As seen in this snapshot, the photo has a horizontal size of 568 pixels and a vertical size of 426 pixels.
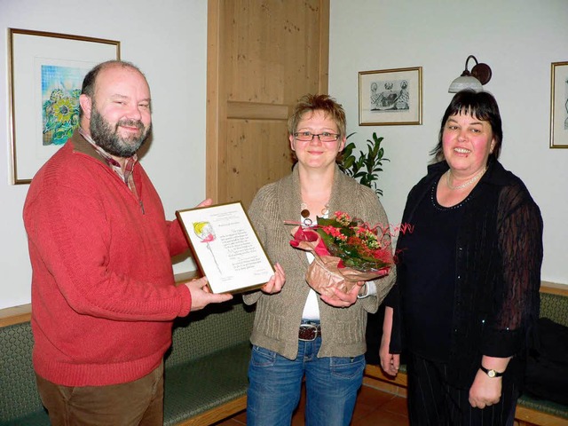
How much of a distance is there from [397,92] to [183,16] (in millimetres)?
1861

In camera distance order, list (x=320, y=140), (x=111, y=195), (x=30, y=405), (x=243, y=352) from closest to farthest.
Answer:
(x=111, y=195)
(x=320, y=140)
(x=30, y=405)
(x=243, y=352)

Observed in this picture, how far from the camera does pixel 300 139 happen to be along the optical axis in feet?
7.25

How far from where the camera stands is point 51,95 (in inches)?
113

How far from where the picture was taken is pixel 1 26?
2.67 metres

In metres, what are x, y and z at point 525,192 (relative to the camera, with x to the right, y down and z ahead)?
(0.87, -0.08, 1.93)

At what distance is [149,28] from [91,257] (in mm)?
2109

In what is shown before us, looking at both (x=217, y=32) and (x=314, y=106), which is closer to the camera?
(x=314, y=106)

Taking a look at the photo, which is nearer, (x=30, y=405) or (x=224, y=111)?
(x=30, y=405)

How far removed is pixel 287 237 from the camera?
2154 mm

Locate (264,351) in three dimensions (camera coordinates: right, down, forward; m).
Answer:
(-0.08, 0.55, 2.12)

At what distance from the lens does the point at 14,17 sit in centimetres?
271

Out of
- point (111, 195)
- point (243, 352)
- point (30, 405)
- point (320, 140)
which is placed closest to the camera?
point (111, 195)

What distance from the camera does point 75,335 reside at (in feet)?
5.94

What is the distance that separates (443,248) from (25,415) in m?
2.19

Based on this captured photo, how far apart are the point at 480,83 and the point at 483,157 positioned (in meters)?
2.01

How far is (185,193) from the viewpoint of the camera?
3.70 meters

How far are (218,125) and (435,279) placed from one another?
2.21m

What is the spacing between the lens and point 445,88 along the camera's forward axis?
4188mm

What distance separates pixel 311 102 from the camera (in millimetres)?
2215

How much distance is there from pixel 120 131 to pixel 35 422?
1591mm

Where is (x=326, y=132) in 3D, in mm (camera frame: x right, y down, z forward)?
(172, -328, 2184)
